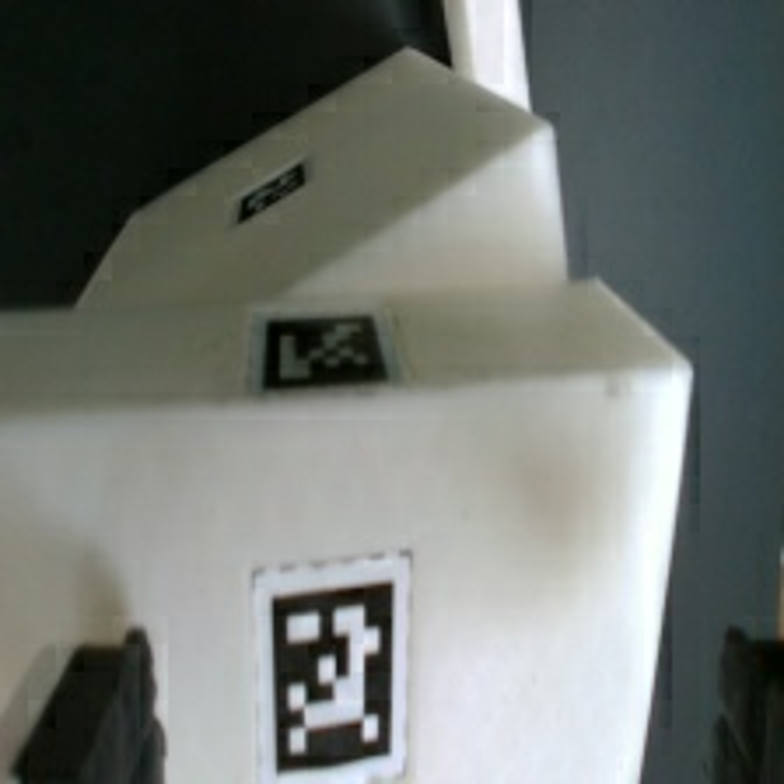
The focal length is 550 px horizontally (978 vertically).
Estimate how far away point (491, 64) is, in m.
0.211
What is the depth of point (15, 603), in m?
0.079
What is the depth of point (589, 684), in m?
0.099
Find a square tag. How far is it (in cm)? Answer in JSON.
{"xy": [330, 638], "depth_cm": 9.0}
